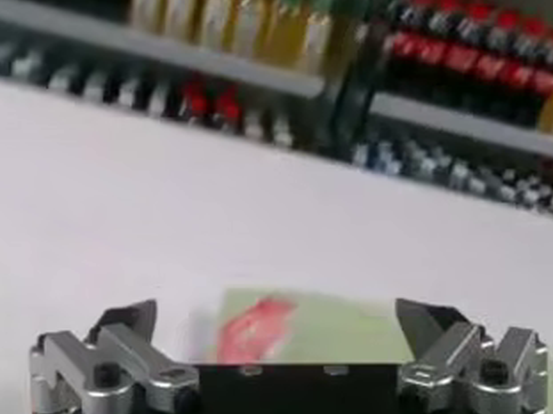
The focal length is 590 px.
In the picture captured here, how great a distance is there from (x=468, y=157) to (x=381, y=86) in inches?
17.59

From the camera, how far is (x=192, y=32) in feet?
3.982

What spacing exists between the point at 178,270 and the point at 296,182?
7.62 inches

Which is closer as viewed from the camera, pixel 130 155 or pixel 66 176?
pixel 66 176

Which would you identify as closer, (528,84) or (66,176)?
(66,176)

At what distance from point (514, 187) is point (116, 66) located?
3.430 ft

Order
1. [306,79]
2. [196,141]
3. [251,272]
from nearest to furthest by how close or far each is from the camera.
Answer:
[251,272], [196,141], [306,79]

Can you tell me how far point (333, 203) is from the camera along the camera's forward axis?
50.0cm

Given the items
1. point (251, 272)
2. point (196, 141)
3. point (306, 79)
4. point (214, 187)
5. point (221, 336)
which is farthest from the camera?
point (306, 79)

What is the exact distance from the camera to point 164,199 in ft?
1.384

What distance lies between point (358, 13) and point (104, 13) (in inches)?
20.50

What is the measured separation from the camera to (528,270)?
19.51 inches

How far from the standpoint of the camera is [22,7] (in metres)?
1.098

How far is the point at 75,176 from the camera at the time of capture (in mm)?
412

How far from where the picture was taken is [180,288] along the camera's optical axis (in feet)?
1.100

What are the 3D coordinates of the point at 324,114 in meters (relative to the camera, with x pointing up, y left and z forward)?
(0.198, -0.101, 1.243)

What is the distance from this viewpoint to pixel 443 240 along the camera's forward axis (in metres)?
0.501

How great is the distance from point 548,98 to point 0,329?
54.34 inches

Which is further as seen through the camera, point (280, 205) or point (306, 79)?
point (306, 79)

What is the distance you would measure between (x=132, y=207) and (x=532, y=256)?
348 mm

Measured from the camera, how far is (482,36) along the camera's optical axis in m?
1.291

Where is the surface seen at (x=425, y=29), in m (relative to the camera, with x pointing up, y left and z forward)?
(0.388, -0.325, 1.264)

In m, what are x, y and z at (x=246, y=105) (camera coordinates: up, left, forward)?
(0.256, 0.078, 1.457)
